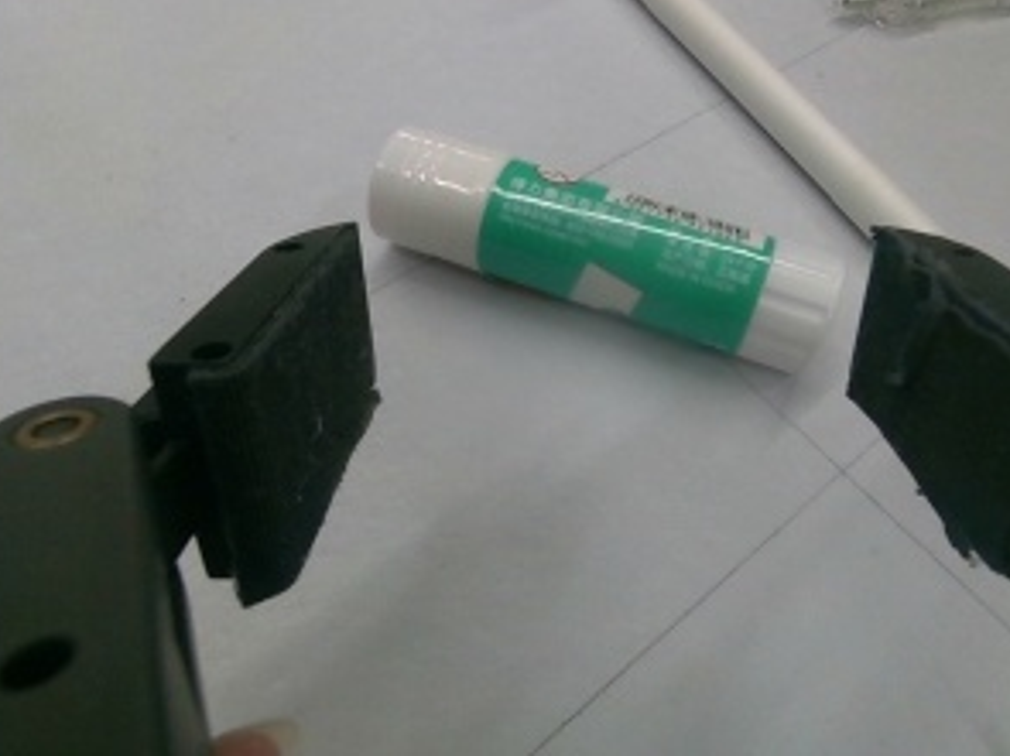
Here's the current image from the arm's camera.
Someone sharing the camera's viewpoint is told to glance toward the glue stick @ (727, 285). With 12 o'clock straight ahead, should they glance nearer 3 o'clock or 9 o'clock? 3 o'clock
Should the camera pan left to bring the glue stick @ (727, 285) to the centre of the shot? no
